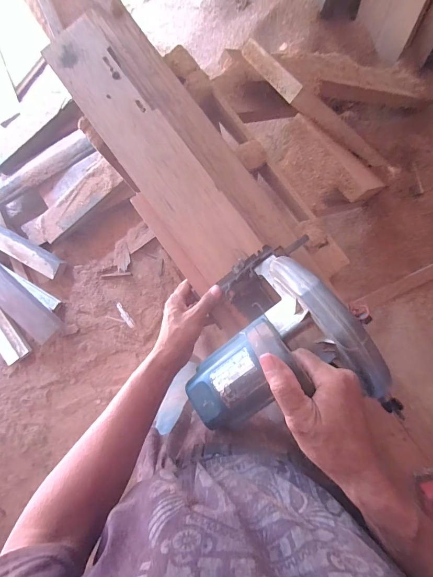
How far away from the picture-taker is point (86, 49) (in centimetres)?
51.7

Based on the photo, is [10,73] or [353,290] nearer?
[353,290]

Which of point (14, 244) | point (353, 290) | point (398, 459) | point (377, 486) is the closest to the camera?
point (377, 486)

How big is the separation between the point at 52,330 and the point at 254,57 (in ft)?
3.579

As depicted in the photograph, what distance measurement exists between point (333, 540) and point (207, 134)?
0.580m

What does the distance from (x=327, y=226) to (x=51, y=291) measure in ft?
3.617

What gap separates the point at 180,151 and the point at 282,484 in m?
0.475

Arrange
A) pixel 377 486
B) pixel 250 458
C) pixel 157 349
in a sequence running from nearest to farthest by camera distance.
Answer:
pixel 377 486 → pixel 250 458 → pixel 157 349

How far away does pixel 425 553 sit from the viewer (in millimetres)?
253

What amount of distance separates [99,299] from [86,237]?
25.4 cm

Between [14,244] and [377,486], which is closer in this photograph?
[377,486]

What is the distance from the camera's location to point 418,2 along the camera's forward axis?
84.6 centimetres

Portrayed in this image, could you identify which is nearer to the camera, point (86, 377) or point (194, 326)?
point (194, 326)

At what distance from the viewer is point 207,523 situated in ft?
0.748

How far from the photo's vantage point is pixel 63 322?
4.101 ft

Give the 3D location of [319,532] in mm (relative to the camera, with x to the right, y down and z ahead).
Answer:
(83, 195, 247)

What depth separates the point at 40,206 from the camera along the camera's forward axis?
135.2 centimetres

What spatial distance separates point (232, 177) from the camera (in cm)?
55.1

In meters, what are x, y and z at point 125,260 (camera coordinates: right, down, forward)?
(-0.369, -0.113, 1.250)

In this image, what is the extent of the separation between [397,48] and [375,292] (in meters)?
0.768

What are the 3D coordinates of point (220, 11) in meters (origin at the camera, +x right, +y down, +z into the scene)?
(0.016, -1.015, 1.131)

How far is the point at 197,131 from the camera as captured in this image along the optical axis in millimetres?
558

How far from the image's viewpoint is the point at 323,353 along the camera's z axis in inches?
14.87
